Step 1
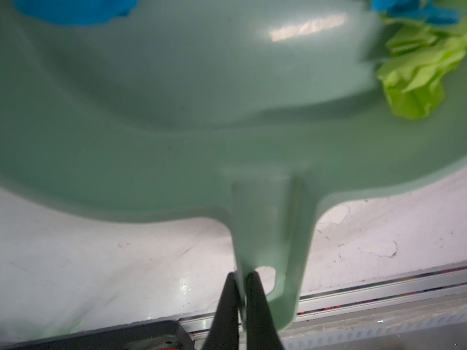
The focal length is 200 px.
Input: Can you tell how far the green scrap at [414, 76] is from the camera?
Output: 5.5 cm
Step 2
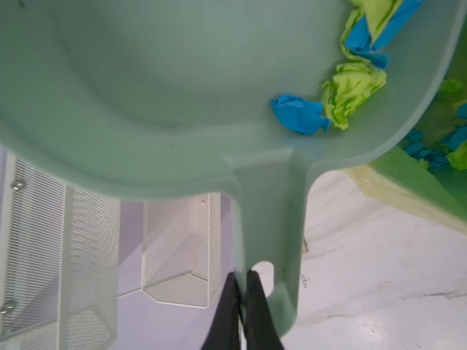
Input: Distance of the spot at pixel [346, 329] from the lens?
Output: 32.8 cm
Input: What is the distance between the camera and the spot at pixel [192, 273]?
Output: 42.2 cm
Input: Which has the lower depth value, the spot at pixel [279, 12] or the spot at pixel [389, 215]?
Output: the spot at pixel [279, 12]
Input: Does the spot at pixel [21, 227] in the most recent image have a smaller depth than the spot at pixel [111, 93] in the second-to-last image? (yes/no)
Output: no
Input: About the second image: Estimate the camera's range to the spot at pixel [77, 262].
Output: 20.1 cm
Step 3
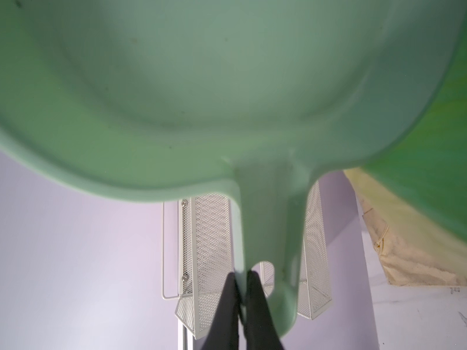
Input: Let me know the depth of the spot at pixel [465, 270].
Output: 23.8 cm
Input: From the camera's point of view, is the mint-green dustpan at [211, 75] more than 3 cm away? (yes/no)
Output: yes
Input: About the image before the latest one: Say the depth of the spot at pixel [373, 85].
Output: 8.8 cm
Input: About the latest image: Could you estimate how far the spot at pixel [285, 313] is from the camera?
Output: 9.0 cm
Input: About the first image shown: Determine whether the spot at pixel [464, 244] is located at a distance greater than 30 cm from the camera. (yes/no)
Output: no
